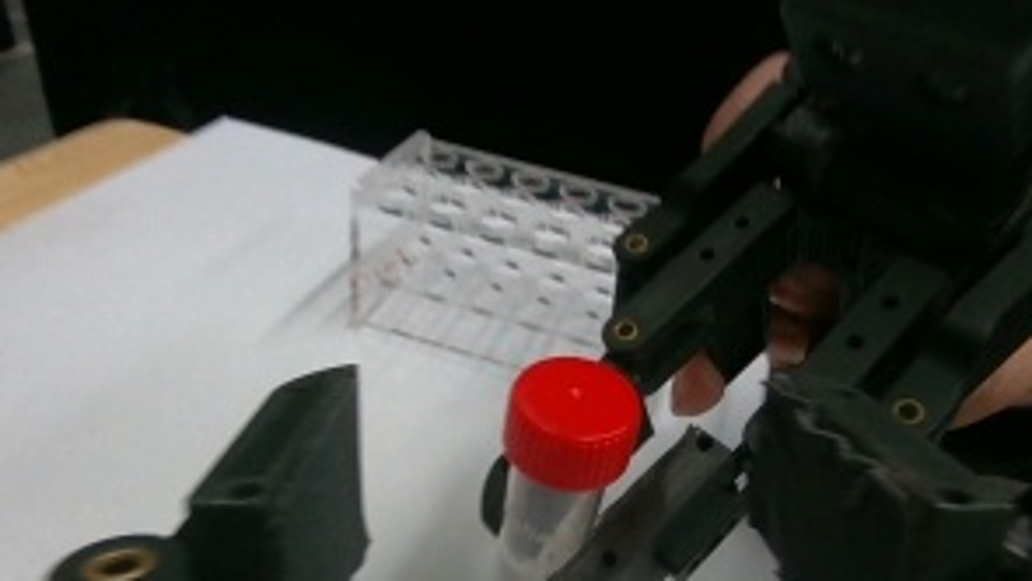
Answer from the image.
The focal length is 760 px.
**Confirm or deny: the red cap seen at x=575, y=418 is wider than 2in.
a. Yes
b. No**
b. No

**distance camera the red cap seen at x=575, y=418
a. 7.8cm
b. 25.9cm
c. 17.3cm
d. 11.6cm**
d. 11.6cm

